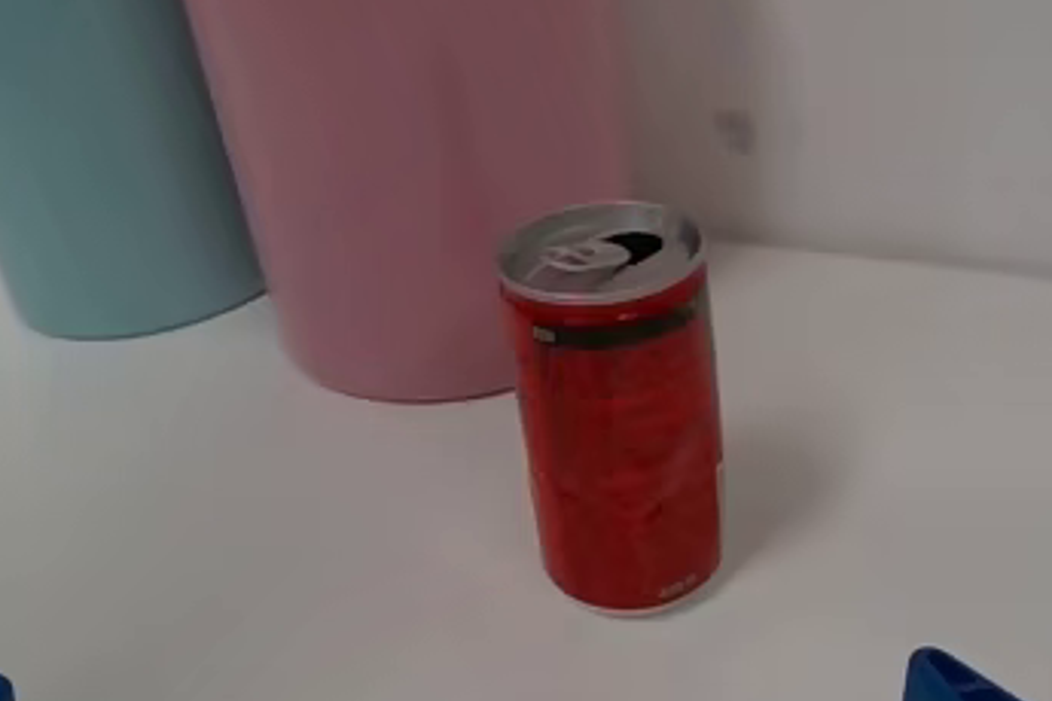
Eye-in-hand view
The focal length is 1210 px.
need width of the can seen at x=611, y=333
In inches, please.
Answer: 2.0 in
The length of the can seen at x=611, y=333 is what in inches?
Answer: 4.3 in
Let me know the depth of the can seen at x=611, y=333. In inches, please.
Answer: 11.3 in
